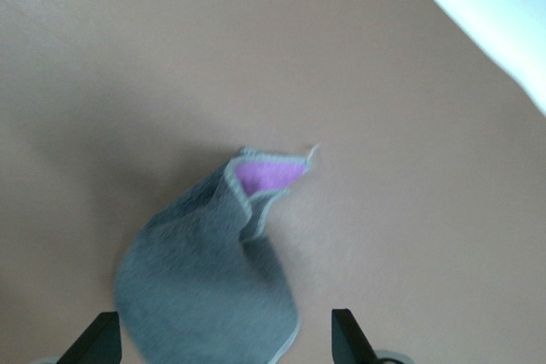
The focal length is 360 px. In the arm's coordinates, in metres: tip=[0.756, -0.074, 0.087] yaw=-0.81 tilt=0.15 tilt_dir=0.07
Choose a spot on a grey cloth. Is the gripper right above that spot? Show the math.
Grey cloth: pixel (206, 307)
Spot straight below the gripper: (222, 273)
Gap right in the image ≈ -0.012 m
Gap up in the image ≈ -0.023 m
Image right, in the arm's axes = (cos(yaw), sin(yaw)) = (cos(-0.81), sin(-0.81)) = (0.689, -0.724)
Image up, in the arm's axes = (-sin(yaw), cos(yaw)) = (0.724, 0.689)
Move = gap right * image right + gap up * image up = -0.012 * (0.689, -0.724) + (-0.023) * (0.724, 0.689) = (-0.025, -0.007) m
New position = tip + move = (0.756, -0.074) + (-0.025, -0.007) = (0.731, -0.081) m
Length of the move = sqrt((-0.025)^2 + (-0.007)^2) = 0.026 m
Lined up (within 0.02 m)? 0.026 >= 0.02, so no
